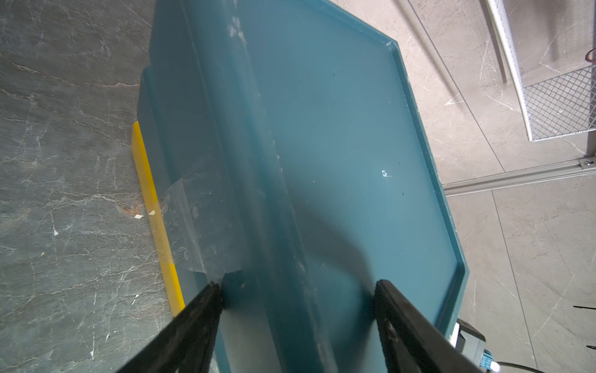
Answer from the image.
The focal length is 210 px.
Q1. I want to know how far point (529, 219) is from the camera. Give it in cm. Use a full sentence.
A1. From where the picture was taken, point (529, 219) is about 62.8 centimeters away.

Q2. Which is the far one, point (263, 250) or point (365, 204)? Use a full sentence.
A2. From the camera's viewpoint, the farther of point (263, 250) and point (365, 204) is point (365, 204).

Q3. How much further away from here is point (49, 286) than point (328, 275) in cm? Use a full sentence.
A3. Depth-wise, point (49, 286) exceeds point (328, 275) by 9.6 centimeters.

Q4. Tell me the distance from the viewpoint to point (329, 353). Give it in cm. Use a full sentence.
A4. The distance from the camera to point (329, 353) is 6.4 centimeters.

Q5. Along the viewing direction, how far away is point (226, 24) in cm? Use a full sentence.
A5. The camera sees point (226, 24) at a depth of 6.8 centimeters.

